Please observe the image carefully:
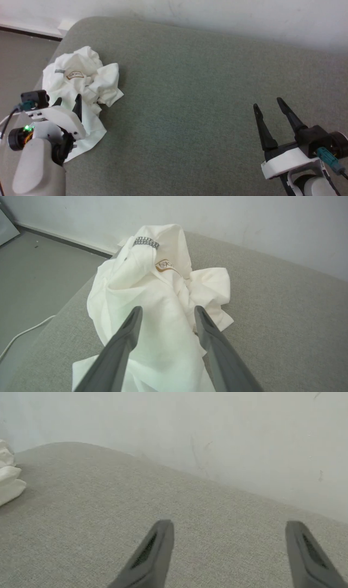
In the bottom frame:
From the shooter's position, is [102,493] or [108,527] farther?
[102,493]

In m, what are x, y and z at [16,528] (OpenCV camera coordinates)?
(-0.173, 0.043, 0.367)

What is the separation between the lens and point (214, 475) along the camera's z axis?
613 millimetres

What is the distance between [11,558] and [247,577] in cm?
23.3

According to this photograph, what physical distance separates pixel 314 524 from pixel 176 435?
0.373m

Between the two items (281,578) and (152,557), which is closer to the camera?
(152,557)

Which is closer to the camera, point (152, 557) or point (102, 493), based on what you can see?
point (152, 557)

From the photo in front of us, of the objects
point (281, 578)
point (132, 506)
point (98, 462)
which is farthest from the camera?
point (98, 462)

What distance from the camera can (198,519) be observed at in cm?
35.6

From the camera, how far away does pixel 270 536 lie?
12.62 inches

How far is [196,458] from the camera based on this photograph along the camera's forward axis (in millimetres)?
627

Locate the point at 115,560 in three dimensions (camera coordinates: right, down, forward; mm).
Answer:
(-56, 69, 302)

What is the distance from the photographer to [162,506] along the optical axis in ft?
1.265

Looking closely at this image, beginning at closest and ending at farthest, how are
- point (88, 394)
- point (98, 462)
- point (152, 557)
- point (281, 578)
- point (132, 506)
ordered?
point (152, 557)
point (281, 578)
point (132, 506)
point (98, 462)
point (88, 394)

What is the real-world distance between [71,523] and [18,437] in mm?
940

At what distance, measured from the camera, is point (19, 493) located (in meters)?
0.433

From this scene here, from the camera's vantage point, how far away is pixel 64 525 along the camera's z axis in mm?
363

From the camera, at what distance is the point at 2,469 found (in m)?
0.408

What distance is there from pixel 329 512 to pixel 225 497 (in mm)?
210

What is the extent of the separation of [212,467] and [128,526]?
0.303 metres

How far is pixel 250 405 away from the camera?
0.481 meters

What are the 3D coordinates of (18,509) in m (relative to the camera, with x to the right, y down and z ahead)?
(-0.189, 0.025, 0.403)
